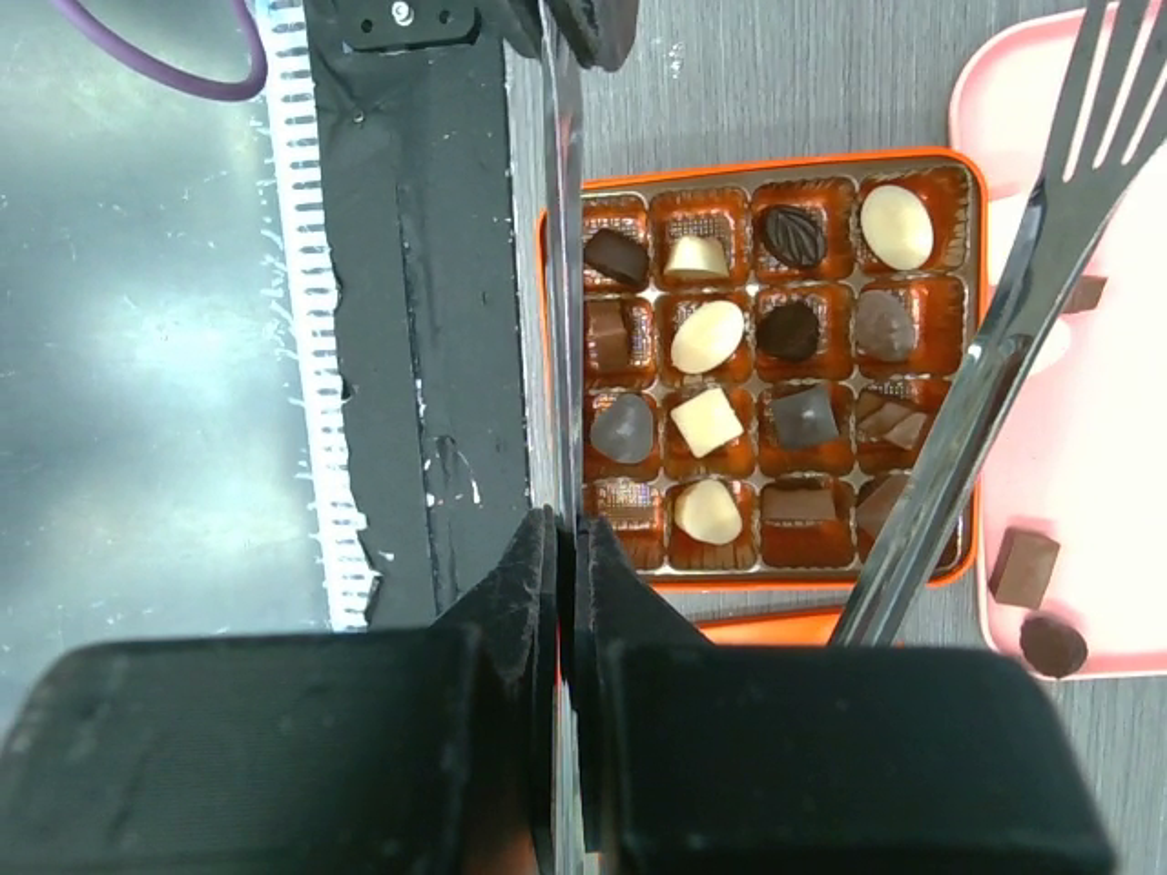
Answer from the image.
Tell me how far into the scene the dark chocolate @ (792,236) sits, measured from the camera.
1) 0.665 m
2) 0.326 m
2) 0.326 m
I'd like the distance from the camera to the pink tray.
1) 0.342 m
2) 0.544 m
1) 0.342 m
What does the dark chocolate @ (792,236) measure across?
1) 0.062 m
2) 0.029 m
2) 0.029 m
